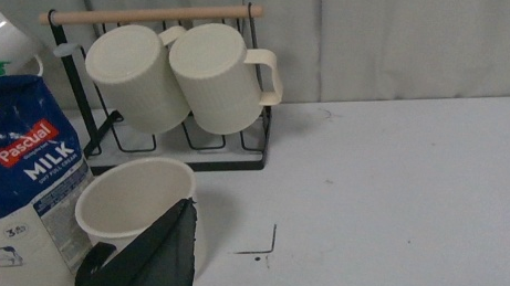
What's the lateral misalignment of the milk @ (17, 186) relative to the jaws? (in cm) From here, 22.6 centimetres left.
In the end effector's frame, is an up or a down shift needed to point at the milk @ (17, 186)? Move down.
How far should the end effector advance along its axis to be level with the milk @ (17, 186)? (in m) 0.164 metres in the pointing direction.
